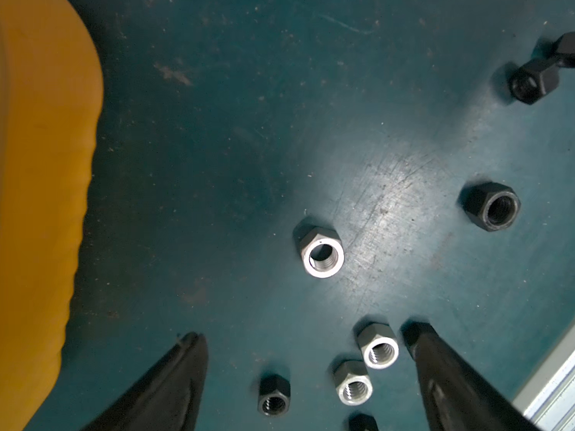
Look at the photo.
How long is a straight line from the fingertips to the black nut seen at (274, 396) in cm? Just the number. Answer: 10.1
